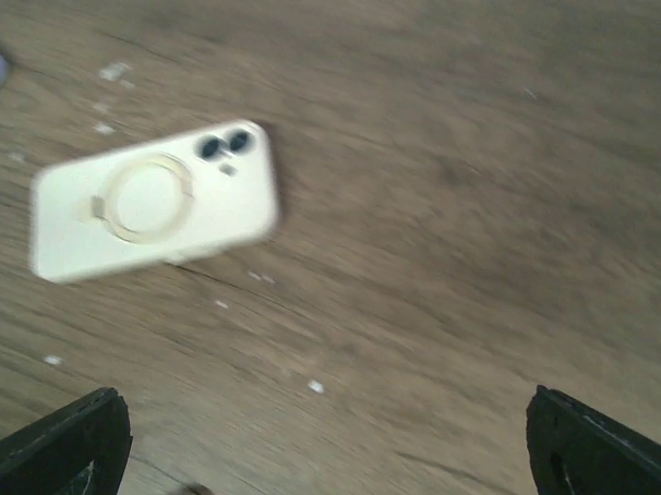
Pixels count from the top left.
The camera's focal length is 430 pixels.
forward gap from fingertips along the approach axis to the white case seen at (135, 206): 17 cm
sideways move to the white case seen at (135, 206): Left by 11 cm
